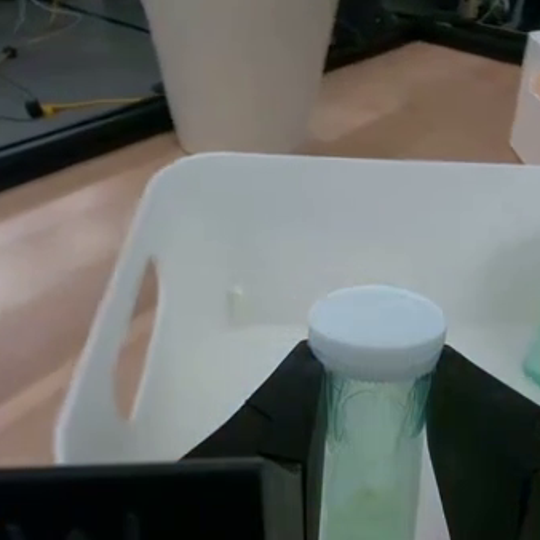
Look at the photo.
Query: What width must the gripper clear to close on the white cap at (379, 326)? Tell me briefly.
Result: That'd be about 25 millimetres.
Query: Which is the closer of the two, the white cap at (379, 326) or the white bin at (269, 230)? Tell me briefly.
Result: The white cap is nearer the lens.
Query: Depth reading at the white pot at (240, 42)? Tell me briefly.
Result: 294 millimetres from the camera.
